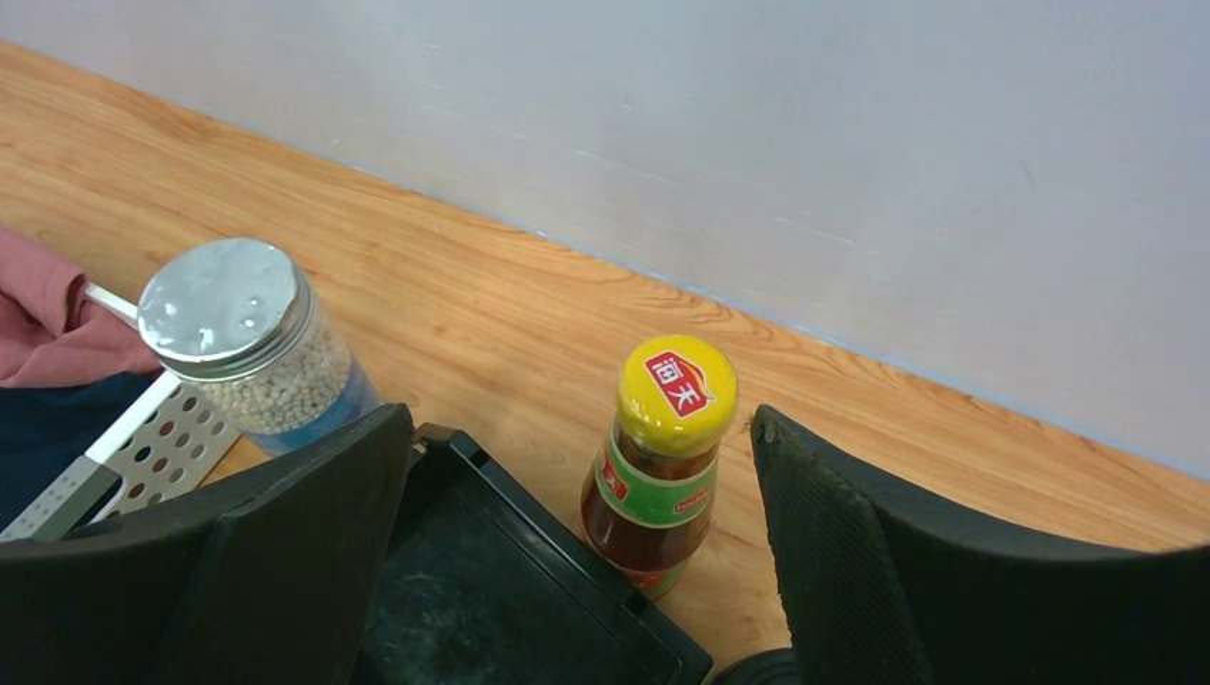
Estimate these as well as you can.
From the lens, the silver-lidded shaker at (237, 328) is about 8.6 inches away.
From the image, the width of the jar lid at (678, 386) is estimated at 1.2 inches.
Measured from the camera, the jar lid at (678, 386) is 6.4 inches away.
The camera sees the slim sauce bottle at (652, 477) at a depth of 7.1 inches.
